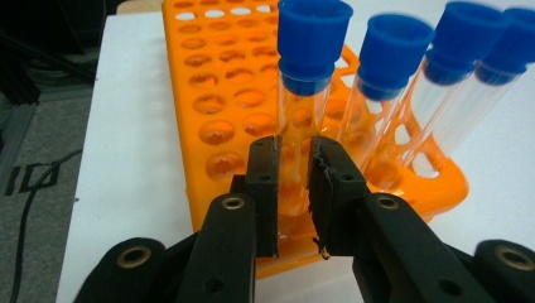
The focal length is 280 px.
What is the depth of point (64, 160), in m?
0.95
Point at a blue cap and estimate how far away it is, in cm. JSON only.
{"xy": [313, 19], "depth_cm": 5.5}
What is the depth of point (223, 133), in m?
0.14
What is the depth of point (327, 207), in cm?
7.6
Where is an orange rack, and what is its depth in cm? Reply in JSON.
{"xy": [220, 30], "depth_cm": 20.8}
